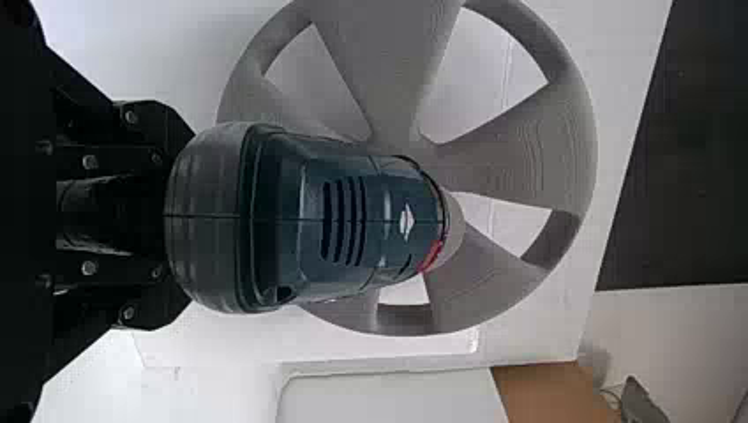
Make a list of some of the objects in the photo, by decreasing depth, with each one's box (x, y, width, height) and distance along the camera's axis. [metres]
- brown cardboard box: [492, 363, 129, 60], 1.201 m
- gray spoked wheel: [219, 0, 377, 335], 0.266 m

